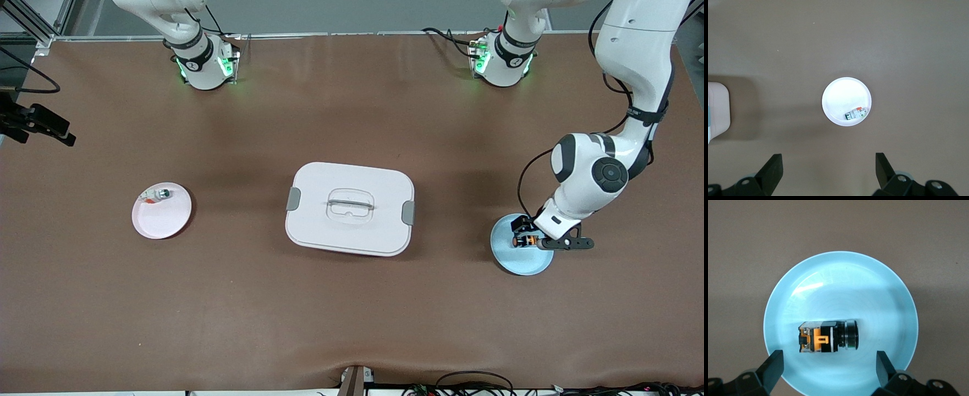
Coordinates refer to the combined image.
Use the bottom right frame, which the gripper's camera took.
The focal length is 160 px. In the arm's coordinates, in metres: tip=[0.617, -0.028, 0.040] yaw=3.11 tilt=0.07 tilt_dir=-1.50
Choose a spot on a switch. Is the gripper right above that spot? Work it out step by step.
Switch: at (826, 338)
Going straight down, the gripper lands at: (832, 346)
Offset right in the picture ≈ -0.004 m
Offset up in the picture ≈ 0.021 m
Picture right, in the arm's axes = (cos(yaw), sin(yaw)) = (cos(3.11), sin(3.11)) = (-1.000, 0.032)
Picture up, in the arm's axes = (-sin(yaw), cos(yaw)) = (-0.032, -1.000)
Move = offset right × picture right + offset up × picture up = -0.004 × (-1.000, 0.032) + 0.021 × (-0.032, -1.000) = (0.003, -0.021) m
Goal = tip + move = (0.617, -0.028) + (0.003, -0.021) = (0.620, -0.049) m
Length of the move = √(0.003² + (-0.021)²) = 0.021 m
Lined up (within 0.02 m)? 0.021 ≥ 0.02, so no
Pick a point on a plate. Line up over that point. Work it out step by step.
Plate: at (842, 290)
Going straight down, the gripper lands at: (832, 346)
Offset right in the picture ≈ 0.016 m
Offset up in the picture ≈ 0.073 m
Picture right, in the arm's axes = (cos(yaw), sin(yaw)) = (cos(3.11), sin(3.11)) = (-1.000, 0.032)
Picture up, in the arm's axes = (-sin(yaw), cos(yaw)) = (-0.032, -1.000)
Move = offset right × picture right + offset up × picture up = 0.016 × (-1.000, 0.032) + 0.073 × (-0.032, -1.000) = (-0.018, -0.072) m
Goal = tip + move = (0.617, -0.028) + (-0.018, -0.072) = (0.599, -0.100) m
Length of the move = √((-0.018)² + (-0.072)²) = 0.074 m
Lined up to begin with (within 0.02 m)? 0.074 ≥ 0.02, so no
